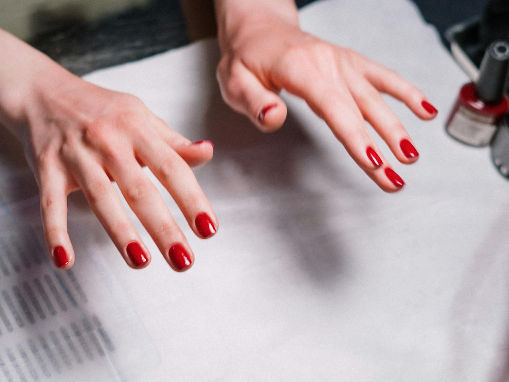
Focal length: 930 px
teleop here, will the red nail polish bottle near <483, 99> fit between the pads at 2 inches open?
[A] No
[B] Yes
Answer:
B
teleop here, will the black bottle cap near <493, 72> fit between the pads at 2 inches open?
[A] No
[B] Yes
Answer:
B
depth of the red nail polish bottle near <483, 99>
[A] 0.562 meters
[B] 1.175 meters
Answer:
A
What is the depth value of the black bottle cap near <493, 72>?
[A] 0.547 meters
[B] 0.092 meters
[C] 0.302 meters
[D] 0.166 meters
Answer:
A
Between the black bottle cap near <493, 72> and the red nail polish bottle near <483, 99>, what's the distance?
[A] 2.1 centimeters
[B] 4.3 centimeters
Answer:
A
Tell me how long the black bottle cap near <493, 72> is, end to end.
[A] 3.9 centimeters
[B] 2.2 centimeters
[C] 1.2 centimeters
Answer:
A
